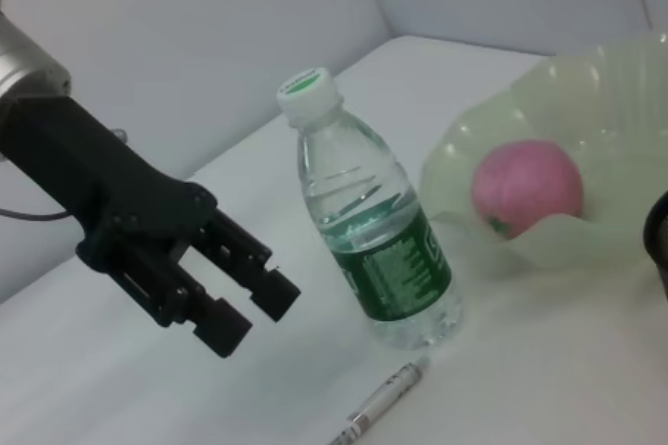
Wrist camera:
open gripper how much for the bottle (metres)? Round it.

0.06 meters

If I'm looking through this camera, how far away is the bottle (metres)? Round it.

0.50 meters

Length of the bottle (metres)? Round it.

0.18 meters

